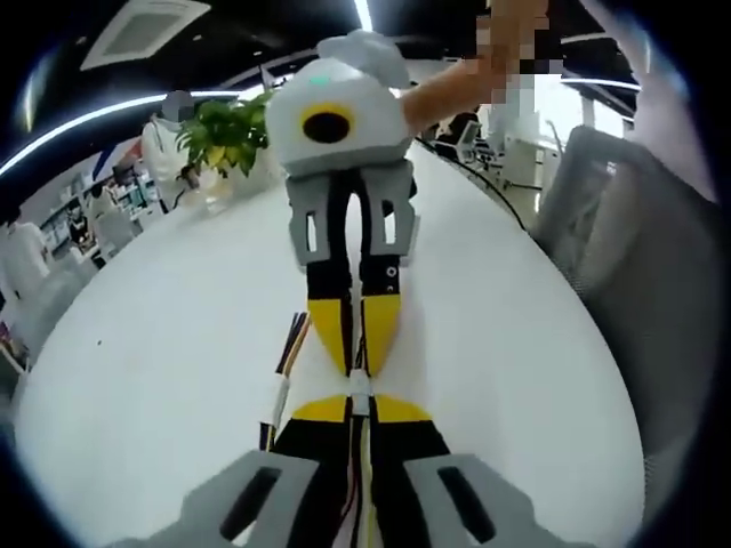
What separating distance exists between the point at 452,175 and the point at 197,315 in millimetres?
553

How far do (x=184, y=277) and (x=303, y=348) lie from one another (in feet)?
0.811

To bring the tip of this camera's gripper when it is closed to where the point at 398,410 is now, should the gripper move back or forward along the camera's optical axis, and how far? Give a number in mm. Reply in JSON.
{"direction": "back", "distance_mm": 38}

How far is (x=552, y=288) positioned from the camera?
17.6 cm

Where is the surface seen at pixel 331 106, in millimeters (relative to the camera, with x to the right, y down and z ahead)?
(-14, -82, 89)

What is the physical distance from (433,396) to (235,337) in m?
0.159

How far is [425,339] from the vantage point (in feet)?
0.522

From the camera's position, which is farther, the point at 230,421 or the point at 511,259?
the point at 511,259

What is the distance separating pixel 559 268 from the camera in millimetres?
211

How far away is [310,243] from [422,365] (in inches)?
4.07

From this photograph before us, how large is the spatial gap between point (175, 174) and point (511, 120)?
4.056 metres

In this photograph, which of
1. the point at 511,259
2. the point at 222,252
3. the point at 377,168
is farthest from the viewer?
the point at 222,252

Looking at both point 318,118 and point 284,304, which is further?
point 284,304

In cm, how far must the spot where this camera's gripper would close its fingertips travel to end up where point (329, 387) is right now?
2.7

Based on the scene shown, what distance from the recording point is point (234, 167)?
0.510 meters

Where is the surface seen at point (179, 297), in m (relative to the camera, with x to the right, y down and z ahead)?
(-0.231, 0.017, 0.240)

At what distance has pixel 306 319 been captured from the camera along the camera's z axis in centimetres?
18.7

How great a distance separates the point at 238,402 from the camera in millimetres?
132

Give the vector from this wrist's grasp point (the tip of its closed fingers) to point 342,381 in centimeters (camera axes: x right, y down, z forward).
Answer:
(-1.0, 1.1, 1.7)

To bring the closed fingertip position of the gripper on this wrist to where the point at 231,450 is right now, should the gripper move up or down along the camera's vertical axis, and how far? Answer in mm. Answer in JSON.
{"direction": "down", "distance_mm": 51}

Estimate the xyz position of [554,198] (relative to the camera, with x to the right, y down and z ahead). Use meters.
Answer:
(0.236, -0.106, 0.214)

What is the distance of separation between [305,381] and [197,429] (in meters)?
0.090

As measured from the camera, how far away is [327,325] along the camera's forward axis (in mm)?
135

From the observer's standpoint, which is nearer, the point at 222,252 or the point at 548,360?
the point at 548,360

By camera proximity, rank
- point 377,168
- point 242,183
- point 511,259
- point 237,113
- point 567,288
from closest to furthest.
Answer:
1. point 377,168
2. point 567,288
3. point 511,259
4. point 237,113
5. point 242,183

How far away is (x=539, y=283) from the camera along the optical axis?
183 mm

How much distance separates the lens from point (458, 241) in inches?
10.01
